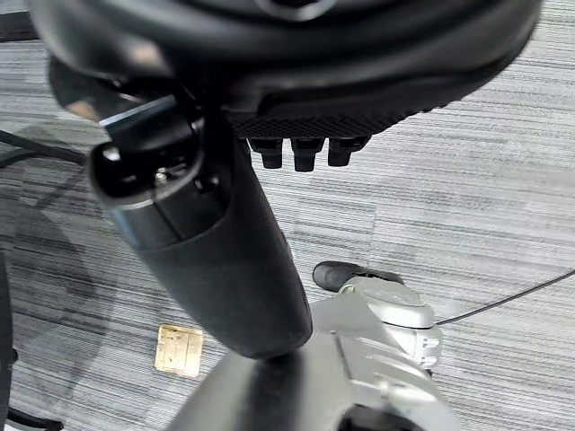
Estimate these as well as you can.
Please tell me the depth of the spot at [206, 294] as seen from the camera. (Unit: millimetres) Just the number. 60
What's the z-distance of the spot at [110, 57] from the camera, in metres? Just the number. 0.043
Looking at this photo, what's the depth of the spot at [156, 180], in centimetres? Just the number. 4.7
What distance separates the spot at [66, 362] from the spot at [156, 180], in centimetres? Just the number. 94.2
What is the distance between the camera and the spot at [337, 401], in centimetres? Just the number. 9.4
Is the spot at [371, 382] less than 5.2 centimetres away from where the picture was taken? No
